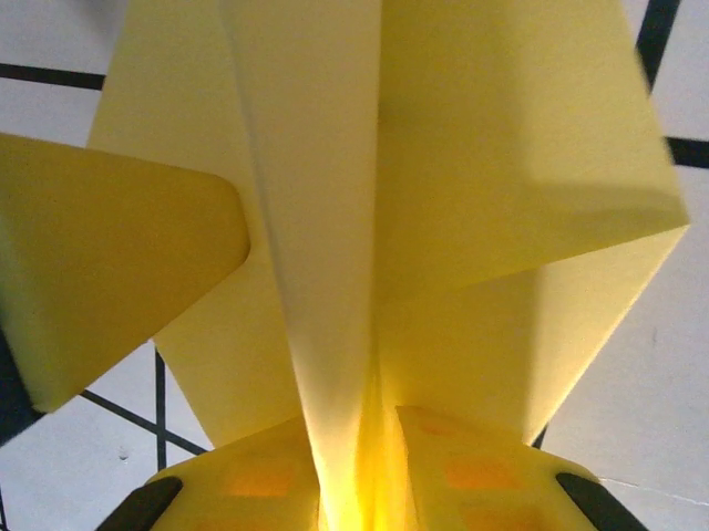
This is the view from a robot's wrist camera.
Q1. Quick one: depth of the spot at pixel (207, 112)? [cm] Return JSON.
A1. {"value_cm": 8.8}

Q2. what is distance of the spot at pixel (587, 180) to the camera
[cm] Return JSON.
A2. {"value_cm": 6.9}

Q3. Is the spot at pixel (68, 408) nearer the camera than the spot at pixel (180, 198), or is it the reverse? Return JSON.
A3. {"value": "spot at pixel (180, 198)"}

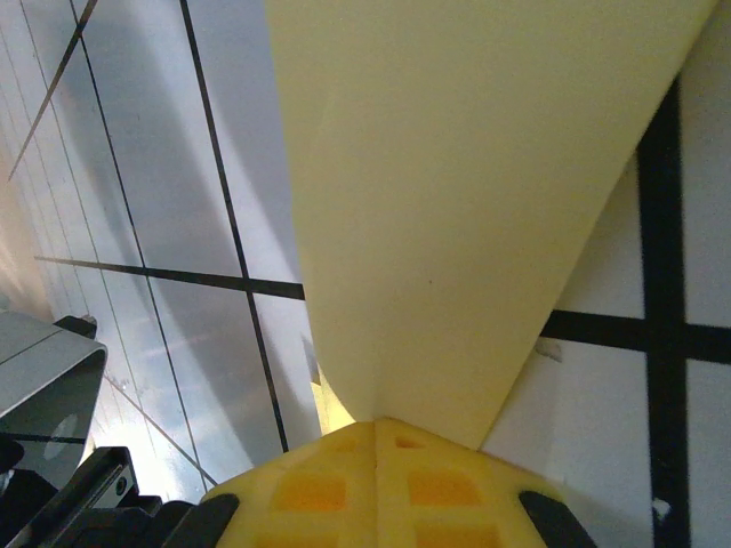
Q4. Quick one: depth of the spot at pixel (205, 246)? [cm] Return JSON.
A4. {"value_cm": 14.0}

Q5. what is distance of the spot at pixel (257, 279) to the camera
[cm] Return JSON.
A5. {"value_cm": 11.9}

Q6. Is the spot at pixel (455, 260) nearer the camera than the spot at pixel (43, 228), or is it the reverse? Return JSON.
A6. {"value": "spot at pixel (455, 260)"}

